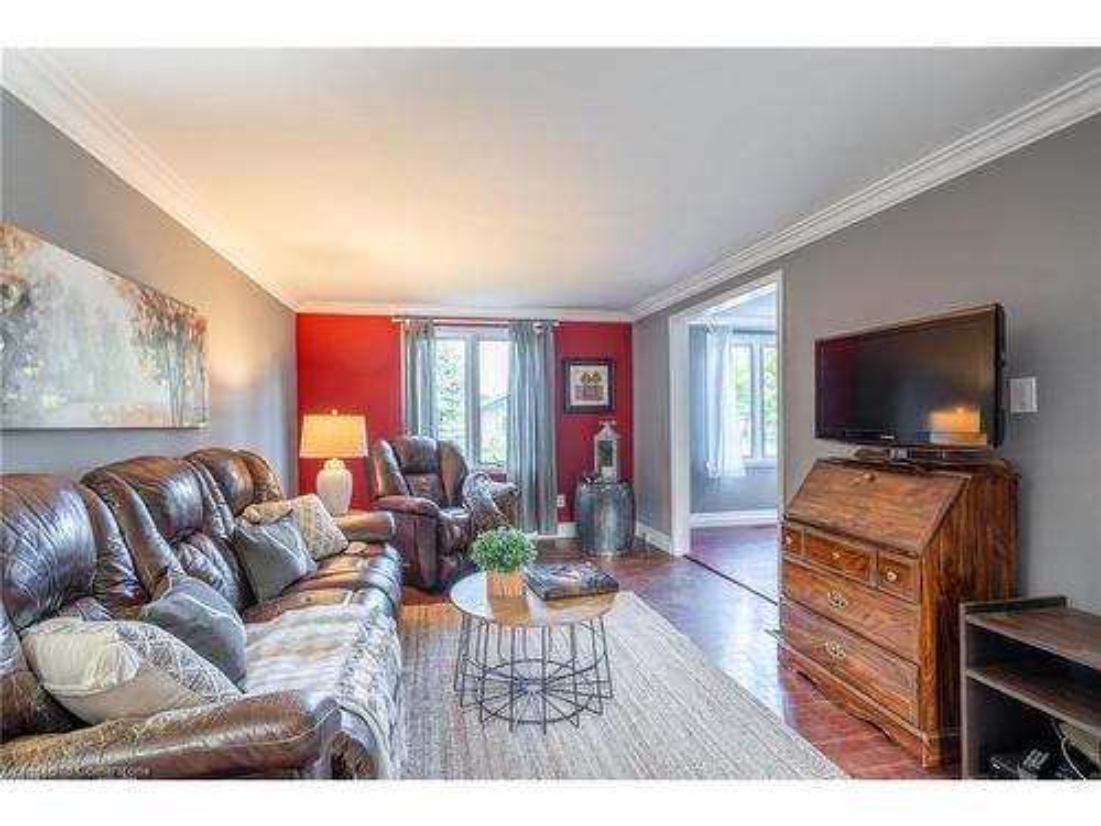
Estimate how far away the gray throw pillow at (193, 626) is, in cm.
150.7
